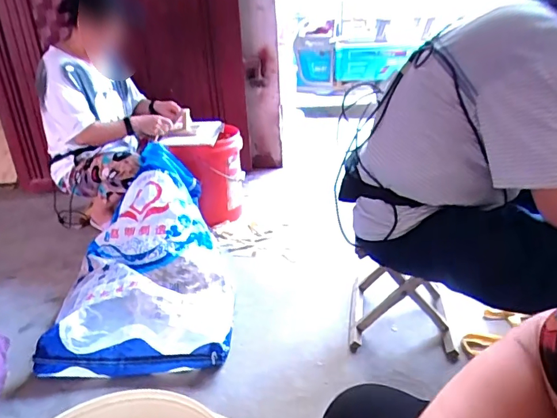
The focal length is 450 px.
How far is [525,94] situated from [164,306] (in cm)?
94.2

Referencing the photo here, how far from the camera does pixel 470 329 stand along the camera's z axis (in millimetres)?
1312

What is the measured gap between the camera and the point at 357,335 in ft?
3.945

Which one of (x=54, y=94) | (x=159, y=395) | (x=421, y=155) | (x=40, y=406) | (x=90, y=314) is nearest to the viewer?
(x=159, y=395)

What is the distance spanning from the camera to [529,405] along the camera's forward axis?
315 mm

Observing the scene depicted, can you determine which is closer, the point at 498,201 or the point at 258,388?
the point at 498,201

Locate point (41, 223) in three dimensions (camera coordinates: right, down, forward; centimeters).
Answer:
(-101.5, 6.0, 193.6)

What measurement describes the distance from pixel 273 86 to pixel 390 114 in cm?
148.2

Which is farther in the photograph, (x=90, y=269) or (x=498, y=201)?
(x=90, y=269)

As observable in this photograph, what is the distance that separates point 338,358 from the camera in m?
1.148

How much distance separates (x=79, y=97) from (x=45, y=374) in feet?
3.242

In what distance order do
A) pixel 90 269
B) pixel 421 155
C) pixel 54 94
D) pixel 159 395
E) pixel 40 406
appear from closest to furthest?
1. pixel 159 395
2. pixel 421 155
3. pixel 40 406
4. pixel 90 269
5. pixel 54 94

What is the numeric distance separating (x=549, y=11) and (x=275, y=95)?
1594mm

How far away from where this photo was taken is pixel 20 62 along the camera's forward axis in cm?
211.8

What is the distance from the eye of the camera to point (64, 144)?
171.4 cm

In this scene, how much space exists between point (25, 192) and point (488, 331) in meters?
2.167

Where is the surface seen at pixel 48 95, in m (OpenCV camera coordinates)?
(-0.848, -0.416, 1.667)

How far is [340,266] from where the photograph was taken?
1.544 m

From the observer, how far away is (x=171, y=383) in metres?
1.098

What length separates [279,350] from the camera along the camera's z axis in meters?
1.191

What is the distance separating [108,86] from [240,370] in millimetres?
1275

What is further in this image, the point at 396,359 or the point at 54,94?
the point at 54,94

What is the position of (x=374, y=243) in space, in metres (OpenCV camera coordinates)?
(0.205, 0.074, 0.967)
